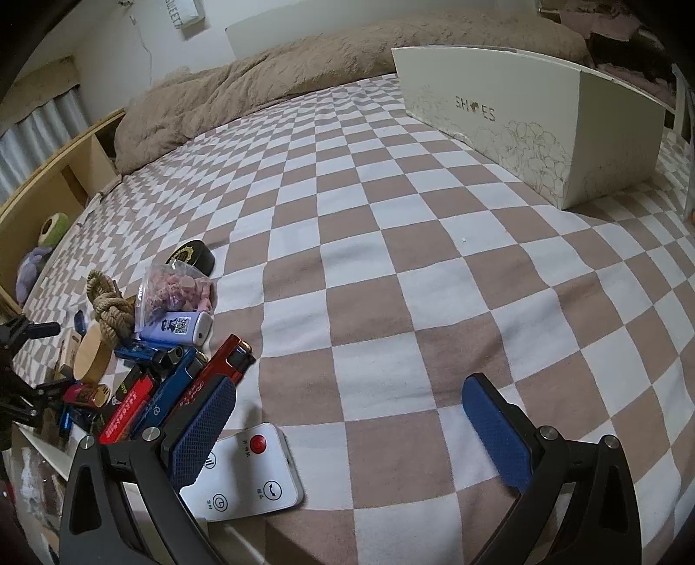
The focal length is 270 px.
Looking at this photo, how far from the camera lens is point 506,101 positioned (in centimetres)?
14.8

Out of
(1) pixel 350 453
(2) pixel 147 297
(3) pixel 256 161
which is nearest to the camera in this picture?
(1) pixel 350 453

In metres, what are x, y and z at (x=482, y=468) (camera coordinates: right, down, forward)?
(0.049, 0.063, 0.077)

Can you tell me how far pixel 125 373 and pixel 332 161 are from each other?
28.6 centimetres

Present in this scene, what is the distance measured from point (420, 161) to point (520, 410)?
23.2 centimetres

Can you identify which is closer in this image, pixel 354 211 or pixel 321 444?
pixel 321 444

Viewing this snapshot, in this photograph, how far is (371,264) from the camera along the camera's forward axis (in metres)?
0.153

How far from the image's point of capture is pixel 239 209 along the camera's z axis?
0.244m

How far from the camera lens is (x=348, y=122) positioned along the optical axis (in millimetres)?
346

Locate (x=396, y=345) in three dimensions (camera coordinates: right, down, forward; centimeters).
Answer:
(2.1, 2.1, 11.9)

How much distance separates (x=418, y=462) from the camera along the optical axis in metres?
0.085

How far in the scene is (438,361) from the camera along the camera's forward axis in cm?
10.9

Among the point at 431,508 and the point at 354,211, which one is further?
the point at 354,211

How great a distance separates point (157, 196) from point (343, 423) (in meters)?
0.544

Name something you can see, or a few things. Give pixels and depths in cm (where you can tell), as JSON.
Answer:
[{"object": "red lighter", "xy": [217, 370]}, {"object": "black round tin", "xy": [193, 257], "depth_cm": 18.4}, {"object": "white remote", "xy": [248, 474], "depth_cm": 9.0}, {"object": "white shoe box", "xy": [543, 126], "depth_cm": 12.8}, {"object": "brown blanket", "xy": [269, 87], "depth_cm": 62.3}]

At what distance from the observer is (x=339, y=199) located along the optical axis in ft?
0.683

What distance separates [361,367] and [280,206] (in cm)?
17.0

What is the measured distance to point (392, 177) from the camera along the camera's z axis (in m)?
0.215
